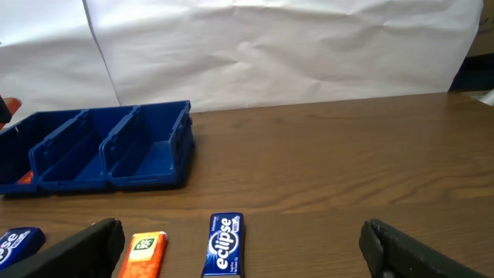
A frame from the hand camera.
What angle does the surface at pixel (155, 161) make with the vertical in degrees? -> 89 degrees
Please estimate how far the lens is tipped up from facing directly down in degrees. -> 60 degrees
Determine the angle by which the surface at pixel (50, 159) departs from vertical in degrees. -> 1 degree
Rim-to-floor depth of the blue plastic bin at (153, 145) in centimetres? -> 7.8 cm
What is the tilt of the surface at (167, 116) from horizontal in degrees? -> 89 degrees
